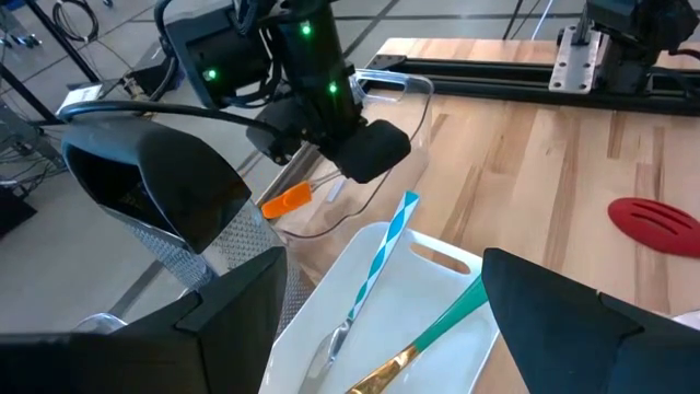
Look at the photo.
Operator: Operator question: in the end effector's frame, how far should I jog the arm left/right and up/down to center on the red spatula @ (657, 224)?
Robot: 28.8 centimetres to the right, 8.5 centimetres down
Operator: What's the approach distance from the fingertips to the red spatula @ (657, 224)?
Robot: 21.9 centimetres
